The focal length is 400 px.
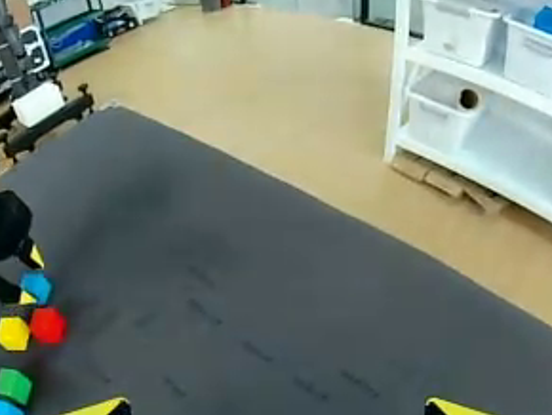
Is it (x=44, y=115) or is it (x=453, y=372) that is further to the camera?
(x=44, y=115)

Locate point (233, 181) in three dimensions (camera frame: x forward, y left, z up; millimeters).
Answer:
(583, 62, 38)

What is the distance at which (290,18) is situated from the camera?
133.00 inches

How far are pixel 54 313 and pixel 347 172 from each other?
4.798 feet

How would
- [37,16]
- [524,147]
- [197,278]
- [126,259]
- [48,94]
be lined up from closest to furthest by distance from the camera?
[197,278], [126,259], [524,147], [48,94], [37,16]

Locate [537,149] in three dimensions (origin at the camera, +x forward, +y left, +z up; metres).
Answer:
(1.490, -1.133, 0.295)

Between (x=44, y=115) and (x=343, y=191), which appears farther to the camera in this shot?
(x=44, y=115)

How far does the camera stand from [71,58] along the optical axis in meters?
2.980

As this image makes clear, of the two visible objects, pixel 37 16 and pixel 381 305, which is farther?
pixel 37 16

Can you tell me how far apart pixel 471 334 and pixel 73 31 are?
146.66 inches

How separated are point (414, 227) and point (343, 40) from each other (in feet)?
6.498

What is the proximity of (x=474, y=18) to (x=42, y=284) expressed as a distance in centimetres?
137.5

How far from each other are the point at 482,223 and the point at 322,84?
1.311m

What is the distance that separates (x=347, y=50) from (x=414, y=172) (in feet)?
4.825

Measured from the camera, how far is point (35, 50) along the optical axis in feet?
8.564

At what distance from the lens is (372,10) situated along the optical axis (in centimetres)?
311.6

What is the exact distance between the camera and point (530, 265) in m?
1.268

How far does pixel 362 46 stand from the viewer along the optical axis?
279.4cm

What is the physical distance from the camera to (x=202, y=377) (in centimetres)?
36.5

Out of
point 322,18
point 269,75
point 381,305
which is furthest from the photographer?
point 322,18

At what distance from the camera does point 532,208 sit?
1313mm

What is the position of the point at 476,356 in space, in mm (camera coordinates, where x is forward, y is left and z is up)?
(351, -204, -146)

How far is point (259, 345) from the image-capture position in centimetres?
38.8
